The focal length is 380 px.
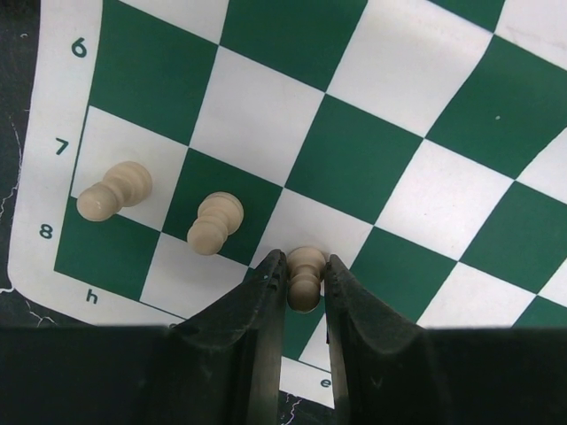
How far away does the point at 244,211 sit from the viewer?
14.7 cm

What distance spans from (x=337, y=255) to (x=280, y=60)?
0.072m

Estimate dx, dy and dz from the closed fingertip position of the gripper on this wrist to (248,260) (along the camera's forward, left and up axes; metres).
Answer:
(0.006, 0.022, 0.000)

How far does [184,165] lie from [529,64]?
0.396 feet

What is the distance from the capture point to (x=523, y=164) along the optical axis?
12.8 centimetres

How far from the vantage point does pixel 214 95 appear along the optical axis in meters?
0.132

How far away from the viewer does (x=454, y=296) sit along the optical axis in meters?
0.151

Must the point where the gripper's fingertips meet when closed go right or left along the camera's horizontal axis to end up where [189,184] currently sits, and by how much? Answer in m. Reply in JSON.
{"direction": "left", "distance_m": 0.043}

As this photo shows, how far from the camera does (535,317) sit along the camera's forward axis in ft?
0.493

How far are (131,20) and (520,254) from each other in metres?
0.161

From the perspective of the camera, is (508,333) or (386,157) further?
(386,157)

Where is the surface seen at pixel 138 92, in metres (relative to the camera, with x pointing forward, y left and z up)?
(0.134, 0.049, 0.041)

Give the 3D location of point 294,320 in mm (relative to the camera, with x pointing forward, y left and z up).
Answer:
(163, -5, -46)

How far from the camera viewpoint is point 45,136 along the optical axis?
14.4 cm

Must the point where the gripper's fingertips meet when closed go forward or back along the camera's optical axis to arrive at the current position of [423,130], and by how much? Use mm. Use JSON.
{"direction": "back", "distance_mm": 21}

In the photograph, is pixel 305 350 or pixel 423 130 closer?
pixel 423 130

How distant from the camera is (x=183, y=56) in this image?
0.420 ft

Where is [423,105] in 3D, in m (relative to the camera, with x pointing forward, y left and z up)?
(0.124, -0.047, 0.036)

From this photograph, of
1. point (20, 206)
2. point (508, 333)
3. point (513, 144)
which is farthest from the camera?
point (20, 206)

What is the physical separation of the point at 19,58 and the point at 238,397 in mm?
138

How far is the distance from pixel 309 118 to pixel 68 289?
0.416 ft

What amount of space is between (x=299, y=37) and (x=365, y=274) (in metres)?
0.090

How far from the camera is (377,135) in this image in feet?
0.427

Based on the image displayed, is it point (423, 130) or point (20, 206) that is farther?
point (20, 206)

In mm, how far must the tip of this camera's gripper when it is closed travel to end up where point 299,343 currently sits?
43

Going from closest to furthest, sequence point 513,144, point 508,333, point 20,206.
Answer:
point 508,333 < point 513,144 < point 20,206

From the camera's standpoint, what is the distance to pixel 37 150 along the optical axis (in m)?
0.147
